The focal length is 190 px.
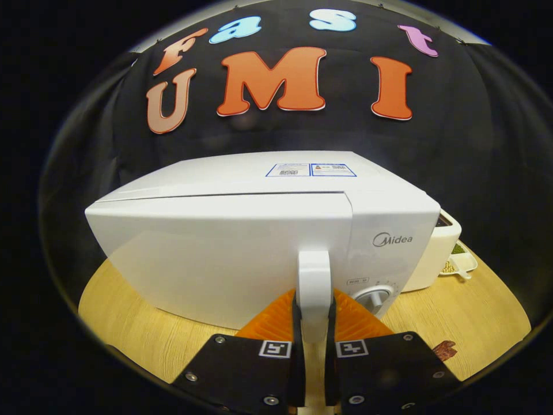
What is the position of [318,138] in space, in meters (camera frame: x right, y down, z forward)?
(0.120, -0.247, 0.536)

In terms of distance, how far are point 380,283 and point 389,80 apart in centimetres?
65.3

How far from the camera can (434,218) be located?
9.6 cm

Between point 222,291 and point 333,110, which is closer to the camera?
point 222,291

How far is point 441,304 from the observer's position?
19.9 cm

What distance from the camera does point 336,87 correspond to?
1.446 ft

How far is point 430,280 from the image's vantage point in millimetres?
233

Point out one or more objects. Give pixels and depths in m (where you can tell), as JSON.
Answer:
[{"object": "round dial", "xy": [374, 299], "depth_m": 0.130}, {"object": "wooden counter", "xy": [479, 310]}, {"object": "pale box", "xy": [439, 253], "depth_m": 0.201}, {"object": "microwave", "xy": [261, 230], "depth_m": 0.116}]

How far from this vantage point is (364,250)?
0.376ft

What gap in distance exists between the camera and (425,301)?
0.720ft

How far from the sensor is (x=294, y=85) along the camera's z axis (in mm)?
459

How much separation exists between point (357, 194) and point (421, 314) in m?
0.300

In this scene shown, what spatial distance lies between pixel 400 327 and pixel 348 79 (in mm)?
716

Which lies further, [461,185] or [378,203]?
[461,185]

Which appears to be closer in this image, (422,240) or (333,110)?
(422,240)

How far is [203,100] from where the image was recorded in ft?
1.727

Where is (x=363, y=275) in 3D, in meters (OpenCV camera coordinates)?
(0.067, 0.062, 0.128)

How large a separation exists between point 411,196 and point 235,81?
0.639 metres
